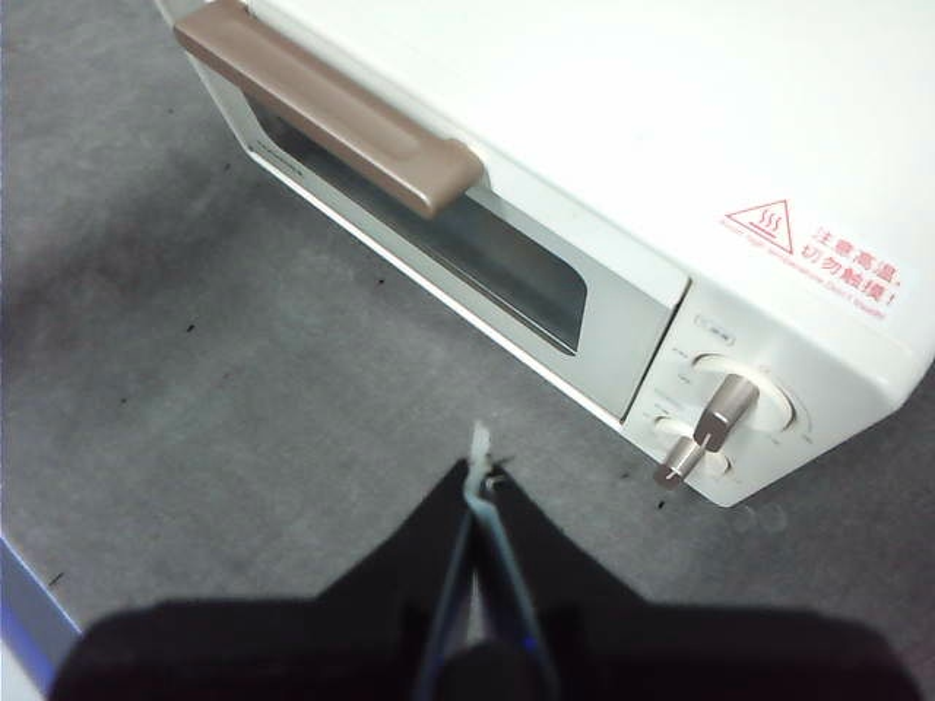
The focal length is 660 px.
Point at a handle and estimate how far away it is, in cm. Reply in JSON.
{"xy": [329, 104], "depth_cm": 23.3}
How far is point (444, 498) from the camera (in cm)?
10.8
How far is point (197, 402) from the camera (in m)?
0.392
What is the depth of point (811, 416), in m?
0.205
